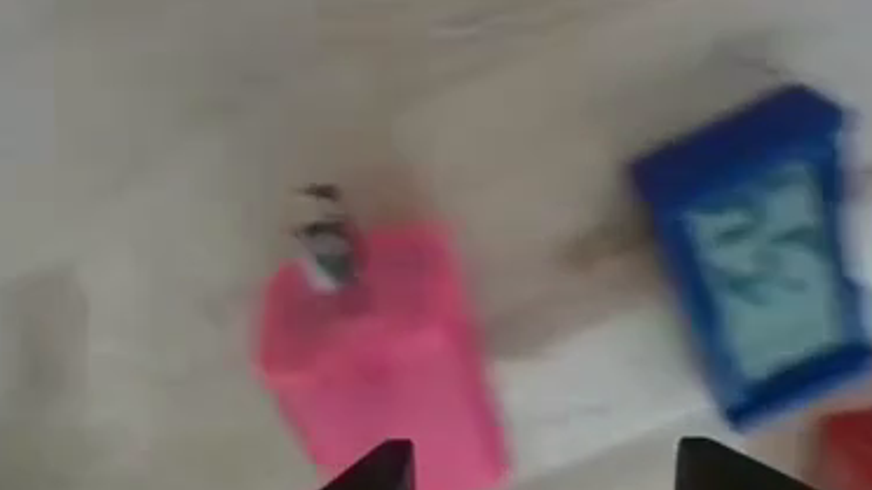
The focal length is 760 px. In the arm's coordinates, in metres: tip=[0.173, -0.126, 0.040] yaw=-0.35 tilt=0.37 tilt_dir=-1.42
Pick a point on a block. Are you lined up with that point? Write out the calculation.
Block: at (385, 359)
Spot straight below the gripper: (475, 266)
Error right in the picture ~ -0.020 m
Error up in the picture ~ 0.002 m
Picture right, in the arm's axes = (cos(yaw), sin(yaw)) = (cos(-0.35), sin(-0.35)) = (0.939, -0.343)
Picture up, in the arm's axes = (-sin(yaw), cos(yaw)) = (0.343, 0.939)
Move = error right * picture right + error up * picture up = -0.020 * (0.939, -0.343) + 0.002 * (0.343, 0.939) = (-0.018, 0.009) m
New position = tip + move = (0.173, -0.126) + (-0.018, 0.009) = (0.155, -0.117) m
Distance to move = sqrt((-0.018)**2 + 0.009**2) = 0.02012 m
Lined up (within 0.02 m)? 0.02012 >= 0.02, so no
